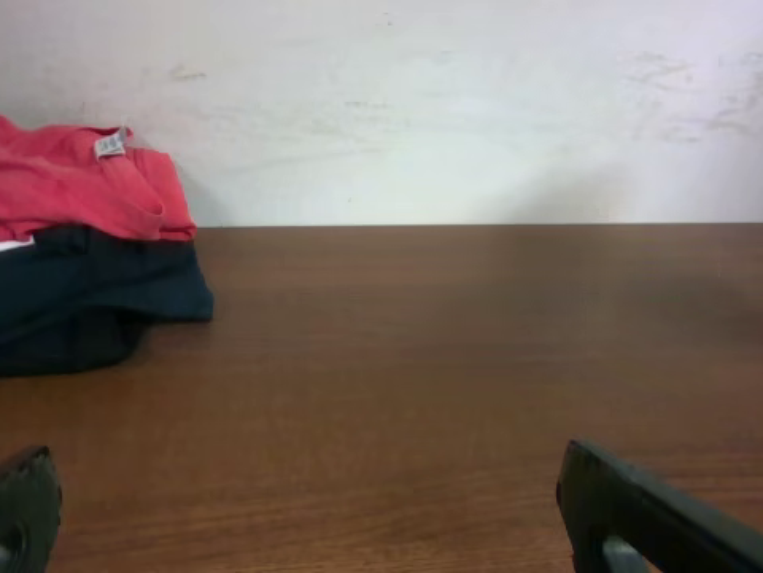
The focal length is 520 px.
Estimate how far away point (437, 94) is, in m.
0.58
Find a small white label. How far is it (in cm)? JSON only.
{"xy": [108, 145], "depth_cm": 47.5}
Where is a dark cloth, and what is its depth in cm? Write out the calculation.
Position in the image: (42, 309)
Endpoints: (1, 254), (11, 375)
Span in pixels = sqrt((11 - 1)^2 + (375 - 254)^2) = 121 px
Real span ≈ 8.8 cm
Depth = focal length * real span / span in pixels = 520 * 8.8 / 121 = 37.8 cm
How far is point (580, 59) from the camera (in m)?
0.58
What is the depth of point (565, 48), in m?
0.58
